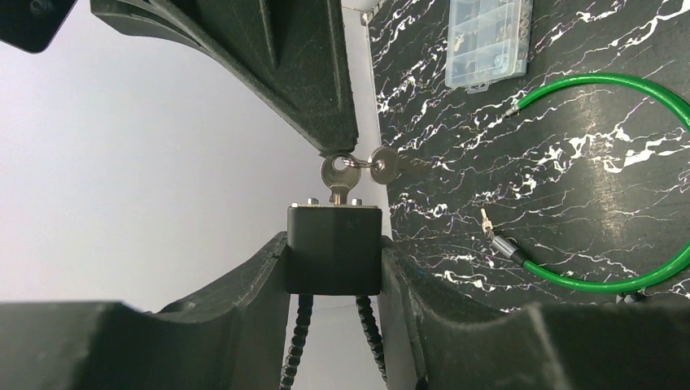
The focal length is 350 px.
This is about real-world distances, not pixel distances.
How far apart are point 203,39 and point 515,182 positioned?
54.0 cm

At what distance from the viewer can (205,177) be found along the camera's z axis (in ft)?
2.364

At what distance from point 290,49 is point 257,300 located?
0.259ft

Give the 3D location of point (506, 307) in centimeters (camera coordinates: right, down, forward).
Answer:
(26.9, 17.6, 56.1)

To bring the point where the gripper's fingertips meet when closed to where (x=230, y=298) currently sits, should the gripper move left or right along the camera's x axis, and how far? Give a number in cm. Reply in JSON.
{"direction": "left", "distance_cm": 2.2}

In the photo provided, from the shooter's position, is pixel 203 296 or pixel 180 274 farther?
pixel 180 274

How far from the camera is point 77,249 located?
0.608 meters

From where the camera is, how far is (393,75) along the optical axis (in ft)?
2.755

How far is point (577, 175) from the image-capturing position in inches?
18.14

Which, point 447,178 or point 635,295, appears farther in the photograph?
point 447,178

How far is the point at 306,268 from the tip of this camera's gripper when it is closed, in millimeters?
31

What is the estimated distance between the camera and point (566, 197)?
473 mm

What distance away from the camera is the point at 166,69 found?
726 millimetres

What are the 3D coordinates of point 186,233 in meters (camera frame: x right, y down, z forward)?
(-0.297, 0.069, 0.686)

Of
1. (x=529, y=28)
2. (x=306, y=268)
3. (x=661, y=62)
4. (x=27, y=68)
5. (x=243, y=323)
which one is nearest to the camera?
(x=243, y=323)

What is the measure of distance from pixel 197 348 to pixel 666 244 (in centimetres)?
50.0

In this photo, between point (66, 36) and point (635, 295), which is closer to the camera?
point (635, 295)

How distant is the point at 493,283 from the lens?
585mm

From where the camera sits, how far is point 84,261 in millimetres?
609

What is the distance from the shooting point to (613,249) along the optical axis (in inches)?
16.69

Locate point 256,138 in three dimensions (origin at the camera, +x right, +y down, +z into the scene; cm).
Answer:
(-18.2, -13.3, 78.3)

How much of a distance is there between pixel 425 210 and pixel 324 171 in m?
0.645

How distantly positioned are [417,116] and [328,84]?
686mm

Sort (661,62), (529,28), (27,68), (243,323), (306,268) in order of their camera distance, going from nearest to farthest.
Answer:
(243,323), (306,268), (661,62), (529,28), (27,68)

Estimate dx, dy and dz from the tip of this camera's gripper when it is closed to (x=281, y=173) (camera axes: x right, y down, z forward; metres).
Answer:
(-0.127, -0.073, 0.643)

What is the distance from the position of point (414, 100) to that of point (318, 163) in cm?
26.1

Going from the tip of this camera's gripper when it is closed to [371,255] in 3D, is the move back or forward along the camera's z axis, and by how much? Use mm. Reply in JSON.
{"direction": "back", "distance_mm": 29}
